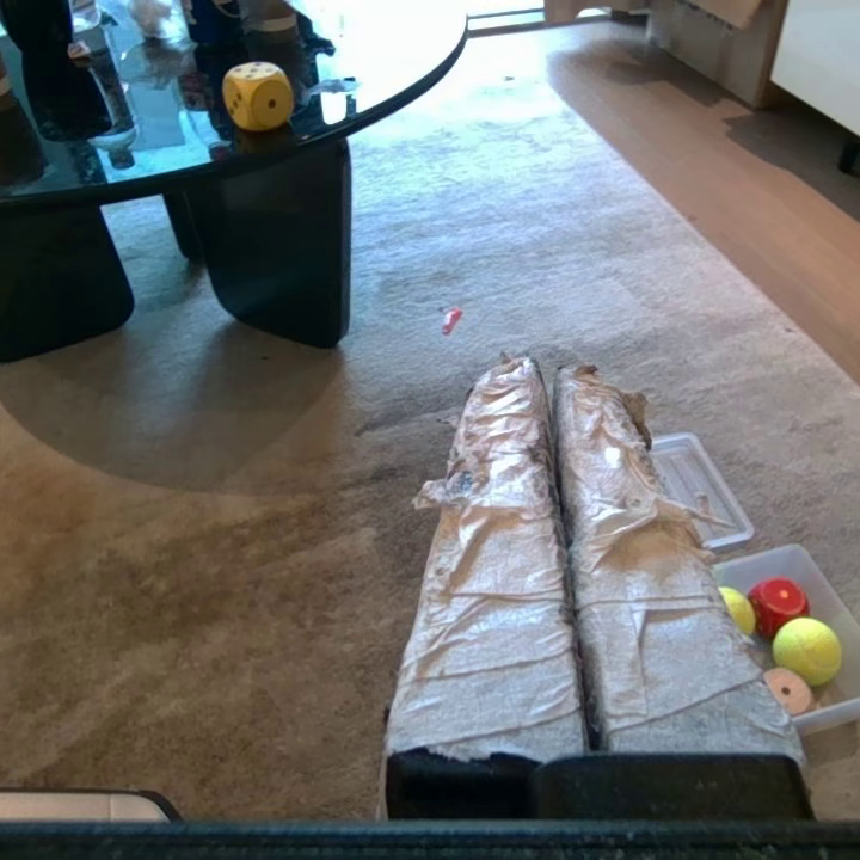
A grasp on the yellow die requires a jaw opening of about 6.5 cm.
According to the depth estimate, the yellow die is 72.7 cm from the camera.
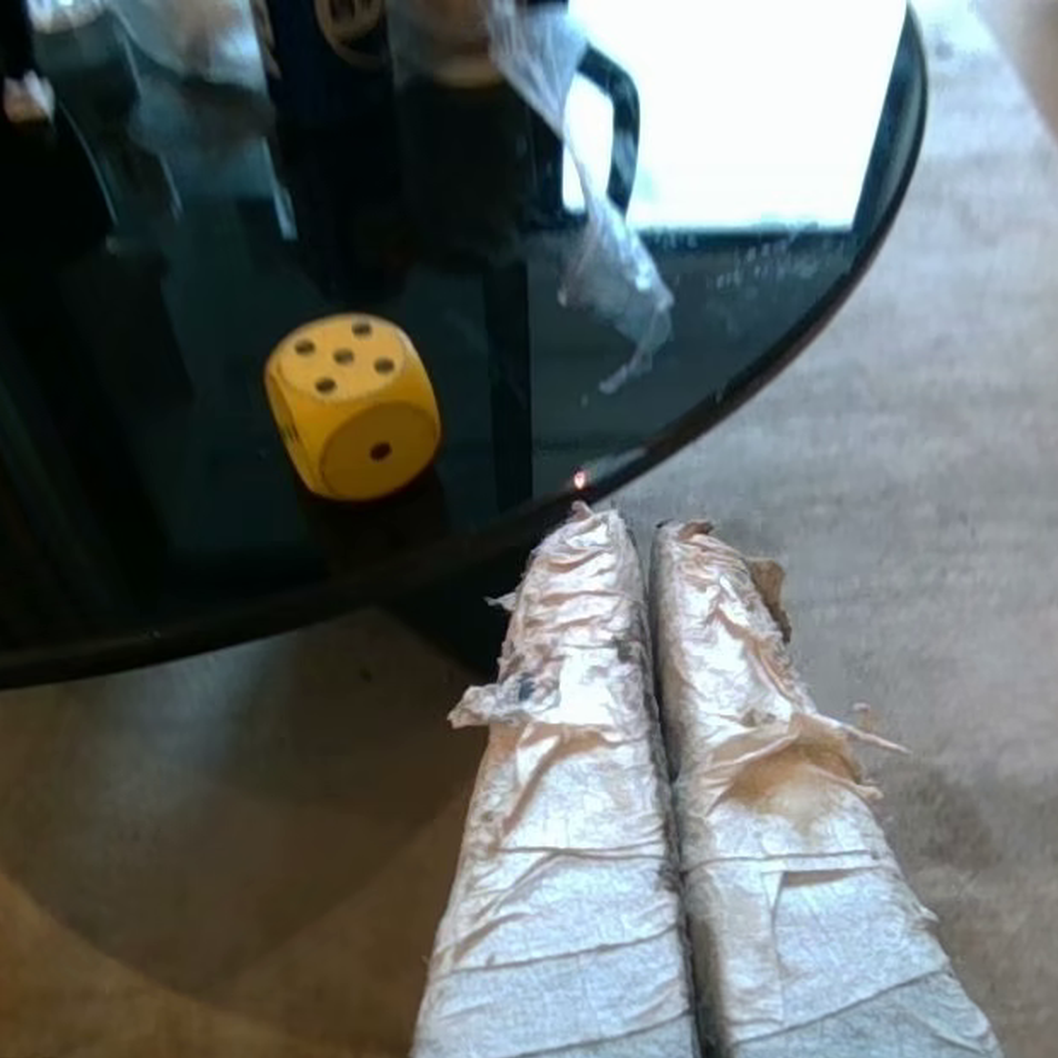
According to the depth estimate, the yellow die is 38.8 cm from the camera.
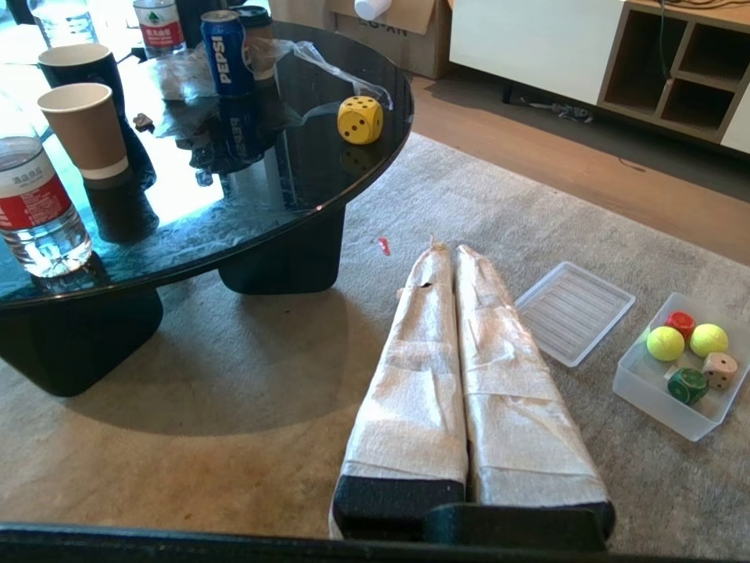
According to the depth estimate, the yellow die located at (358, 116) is 68.1 cm from the camera.
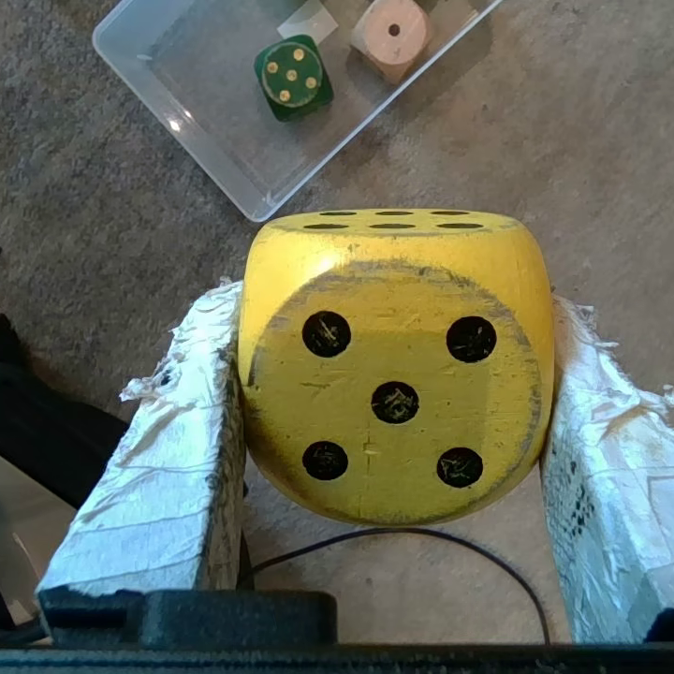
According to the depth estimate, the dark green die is 45.0 cm from the camera.
